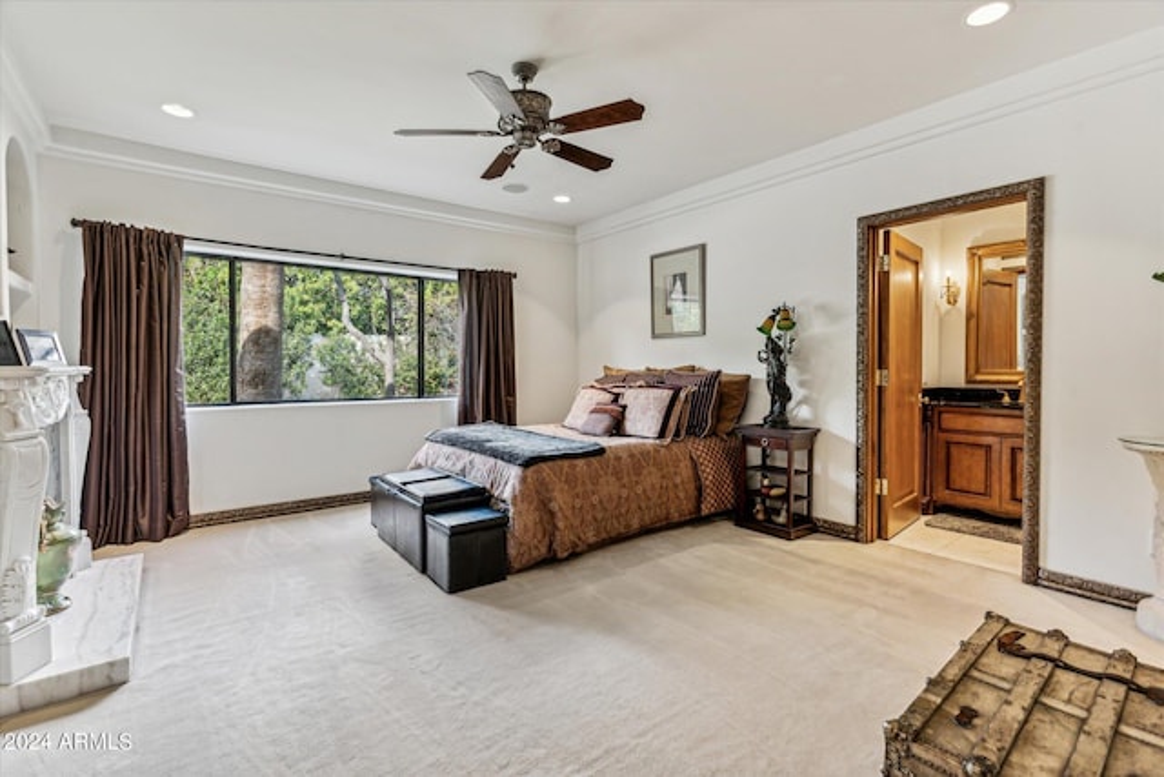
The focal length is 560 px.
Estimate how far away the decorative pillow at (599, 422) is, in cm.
431.2
